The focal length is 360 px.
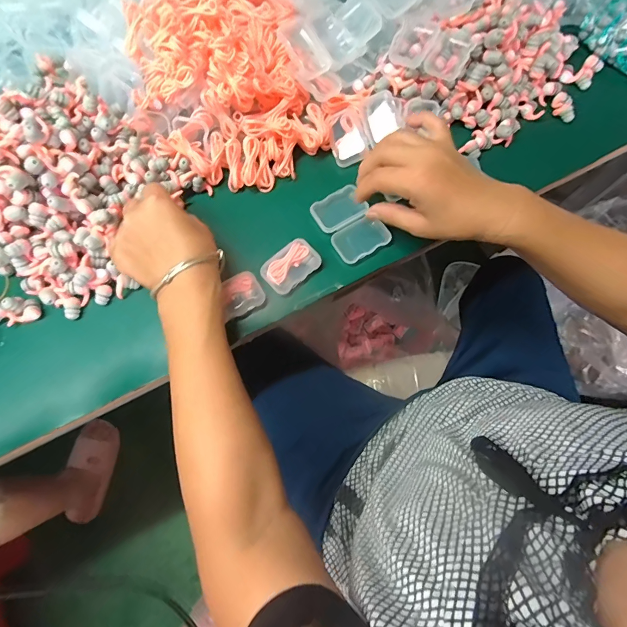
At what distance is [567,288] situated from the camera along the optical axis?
1.080 feet

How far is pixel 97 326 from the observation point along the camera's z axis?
0.337 meters

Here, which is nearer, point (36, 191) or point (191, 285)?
point (191, 285)

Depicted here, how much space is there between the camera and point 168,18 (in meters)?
0.333

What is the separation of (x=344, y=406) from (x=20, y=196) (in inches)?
16.37

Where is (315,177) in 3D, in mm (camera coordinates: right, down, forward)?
(3, -152, 402)

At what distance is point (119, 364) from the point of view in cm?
32.4

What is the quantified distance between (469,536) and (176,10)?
0.498m

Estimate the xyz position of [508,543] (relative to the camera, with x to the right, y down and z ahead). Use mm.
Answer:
(112, 133, 208)

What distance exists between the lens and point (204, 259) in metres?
0.290

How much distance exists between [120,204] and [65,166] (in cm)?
5.1

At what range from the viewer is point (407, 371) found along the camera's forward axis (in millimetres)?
555

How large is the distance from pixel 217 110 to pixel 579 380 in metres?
0.936

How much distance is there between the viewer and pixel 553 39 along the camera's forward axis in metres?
0.411

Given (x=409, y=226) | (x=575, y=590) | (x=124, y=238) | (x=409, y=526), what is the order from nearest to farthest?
(x=575, y=590) → (x=409, y=526) → (x=124, y=238) → (x=409, y=226)

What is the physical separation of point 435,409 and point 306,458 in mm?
172

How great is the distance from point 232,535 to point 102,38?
0.470m

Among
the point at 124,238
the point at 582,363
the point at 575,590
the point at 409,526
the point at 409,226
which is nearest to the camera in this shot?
the point at 575,590

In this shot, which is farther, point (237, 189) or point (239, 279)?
point (237, 189)

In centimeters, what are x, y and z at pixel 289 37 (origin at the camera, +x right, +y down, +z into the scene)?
(-2.5, -29.2, 38.1)

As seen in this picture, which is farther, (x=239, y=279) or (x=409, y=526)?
(x=239, y=279)

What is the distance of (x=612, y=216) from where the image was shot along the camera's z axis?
2.364 ft

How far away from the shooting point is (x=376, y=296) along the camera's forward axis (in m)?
0.921
